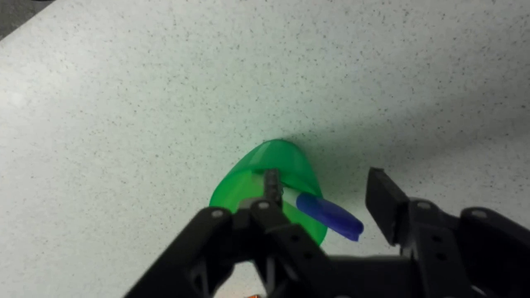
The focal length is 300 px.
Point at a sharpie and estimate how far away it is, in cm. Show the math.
Position in the image: (331, 215)
Endpoints: (317, 220), (327, 200)
Span in pixels = sqrt((327 - 317)**2 + (220 - 200)**2) = 22 px
Actual span ~ 1.3 cm
Depth = focal length * actual span / span in pixels = 300 * 1.3 / 22 = 17.7 cm
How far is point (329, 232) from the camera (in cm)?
29.8
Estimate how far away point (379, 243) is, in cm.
29.6
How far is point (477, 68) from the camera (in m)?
0.223
